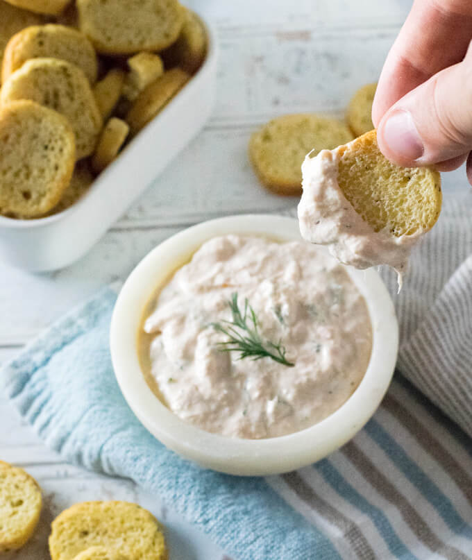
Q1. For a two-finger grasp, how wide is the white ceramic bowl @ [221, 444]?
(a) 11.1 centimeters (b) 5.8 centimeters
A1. (a) 11.1 centimeters

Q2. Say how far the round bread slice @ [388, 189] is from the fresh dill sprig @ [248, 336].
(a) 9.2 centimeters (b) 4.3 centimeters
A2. (a) 9.2 centimeters

